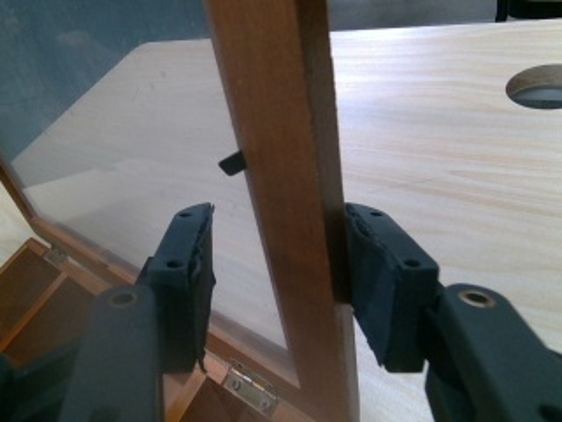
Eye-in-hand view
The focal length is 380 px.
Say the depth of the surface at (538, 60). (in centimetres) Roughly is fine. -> 30
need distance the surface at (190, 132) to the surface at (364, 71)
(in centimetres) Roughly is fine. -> 31
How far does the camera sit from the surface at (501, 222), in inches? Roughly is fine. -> 9
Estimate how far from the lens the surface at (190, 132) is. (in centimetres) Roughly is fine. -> 9
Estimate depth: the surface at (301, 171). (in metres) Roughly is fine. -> 0.07
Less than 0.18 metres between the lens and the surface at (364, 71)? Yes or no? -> No
